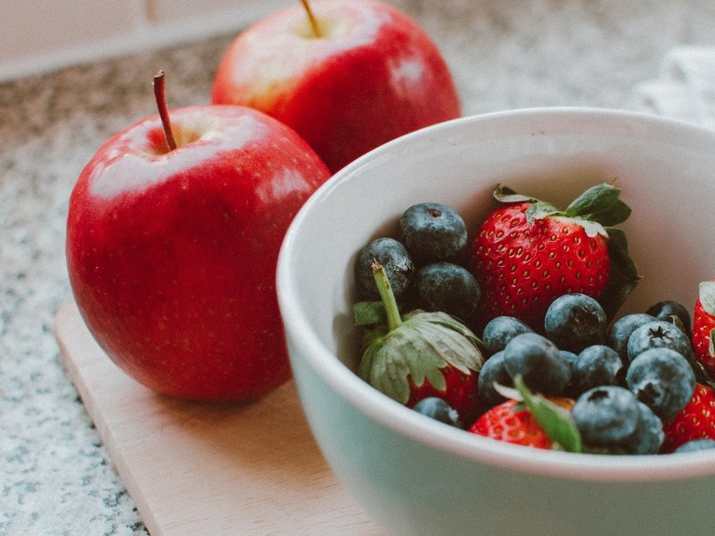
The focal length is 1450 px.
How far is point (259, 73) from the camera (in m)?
0.440
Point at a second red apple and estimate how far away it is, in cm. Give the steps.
Pixel: (339, 76)
Opposite edges: (221, 63), (453, 86)
Span in pixels = √((453 - 221)² + (86 - 63)²) = 233 px
Real span ≈ 7.1 cm
Depth = focal length · real span / span in pixels = 1450 · 7.1 / 233 = 44.2 cm
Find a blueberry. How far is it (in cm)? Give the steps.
Pixel: (661, 381)
Opposite edges: (639, 355), (682, 407)
Span in pixels = √((682 - 639)² + (407 - 355)²) = 67 px
Real span ≈ 1.5 cm
Depth = focal length · real span / span in pixels = 1450 · 1.5 / 67 = 32.5 cm
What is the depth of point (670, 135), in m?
0.383
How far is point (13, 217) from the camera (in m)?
0.491
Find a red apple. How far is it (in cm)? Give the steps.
Pixel: (189, 248)
Opposite edges: (174, 396), (204, 106)
Span in pixels = √((204 - 174)² + (396 - 106)²) = 292 px
Real span ≈ 7.6 cm
Depth = focal length · real span / span in pixels = 1450 · 7.6 / 292 = 37.7 cm
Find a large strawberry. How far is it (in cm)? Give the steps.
Pixel: (551, 253)
Opposite edges: (474, 270), (625, 238)
Span in pixels = √((625 - 474)² + (270 - 238)²) = 154 px
Real span ≈ 4.0 cm
Depth = focal length · real span / span in pixels = 1450 · 4.0 / 154 = 37.7 cm
